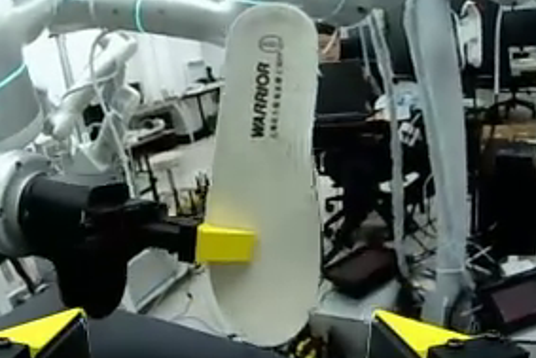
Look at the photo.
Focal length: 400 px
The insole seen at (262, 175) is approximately 7.1 cm in width.
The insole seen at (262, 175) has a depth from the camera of 27.7 cm.
